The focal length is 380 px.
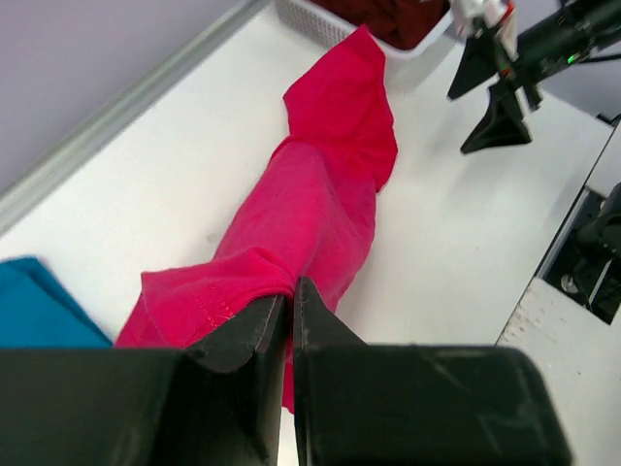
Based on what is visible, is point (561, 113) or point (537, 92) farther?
point (561, 113)

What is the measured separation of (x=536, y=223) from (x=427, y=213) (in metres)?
0.181

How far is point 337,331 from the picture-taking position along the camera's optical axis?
0.290 feet

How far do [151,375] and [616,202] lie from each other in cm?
63.8

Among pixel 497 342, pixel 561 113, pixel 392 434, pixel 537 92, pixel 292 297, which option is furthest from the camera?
pixel 561 113

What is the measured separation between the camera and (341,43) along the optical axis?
0.607 metres

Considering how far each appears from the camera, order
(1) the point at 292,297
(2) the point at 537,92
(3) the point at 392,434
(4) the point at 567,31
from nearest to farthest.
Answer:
(3) the point at 392,434 < (1) the point at 292,297 < (4) the point at 567,31 < (2) the point at 537,92

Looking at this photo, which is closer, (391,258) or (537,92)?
(537,92)

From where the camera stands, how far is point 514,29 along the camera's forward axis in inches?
14.27

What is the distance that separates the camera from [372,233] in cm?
57.9

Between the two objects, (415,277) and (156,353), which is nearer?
(156,353)

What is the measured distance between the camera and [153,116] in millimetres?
671

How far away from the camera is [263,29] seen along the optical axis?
0.752 metres

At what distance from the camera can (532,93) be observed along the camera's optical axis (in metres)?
0.400

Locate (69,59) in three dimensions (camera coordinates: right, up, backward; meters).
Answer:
(-0.355, 0.268, -0.560)

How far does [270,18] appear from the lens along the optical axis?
76.1 centimetres

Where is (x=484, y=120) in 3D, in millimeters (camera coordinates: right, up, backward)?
(200, 133, -423)

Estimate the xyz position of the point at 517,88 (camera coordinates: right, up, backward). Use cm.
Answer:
(21.5, 15.3, -38.2)

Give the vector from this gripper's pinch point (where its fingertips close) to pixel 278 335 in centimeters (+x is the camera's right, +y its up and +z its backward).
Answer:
(-0.1, -0.5, 6.2)

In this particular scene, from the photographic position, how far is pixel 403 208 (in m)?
0.624

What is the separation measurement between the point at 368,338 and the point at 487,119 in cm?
32.6

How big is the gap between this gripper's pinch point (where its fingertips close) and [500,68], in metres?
0.352

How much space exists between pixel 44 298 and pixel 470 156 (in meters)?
0.697

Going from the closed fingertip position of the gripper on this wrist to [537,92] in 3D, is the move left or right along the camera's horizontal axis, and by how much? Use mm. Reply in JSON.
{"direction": "right", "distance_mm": 252}

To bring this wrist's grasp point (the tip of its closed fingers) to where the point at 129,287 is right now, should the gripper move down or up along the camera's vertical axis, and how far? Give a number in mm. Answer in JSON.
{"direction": "down", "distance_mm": 56}

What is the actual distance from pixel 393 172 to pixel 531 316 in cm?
31.0

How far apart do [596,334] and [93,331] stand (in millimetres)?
720
